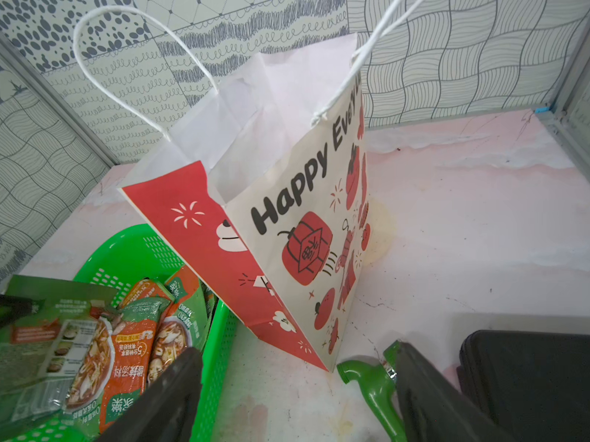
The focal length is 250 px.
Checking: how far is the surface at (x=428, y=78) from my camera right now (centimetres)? It's about 50.4 centimetres away.
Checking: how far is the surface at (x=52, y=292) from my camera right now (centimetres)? It's about 28.6 centimetres away.
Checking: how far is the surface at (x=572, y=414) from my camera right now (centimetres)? It's about 18.6 centimetres away.
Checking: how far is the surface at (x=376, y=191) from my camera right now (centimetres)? It's about 45.2 centimetres away.
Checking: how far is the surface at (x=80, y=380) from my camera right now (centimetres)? It's about 29.9 centimetres away.
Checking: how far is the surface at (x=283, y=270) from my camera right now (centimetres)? It's about 16.1 centimetres away.
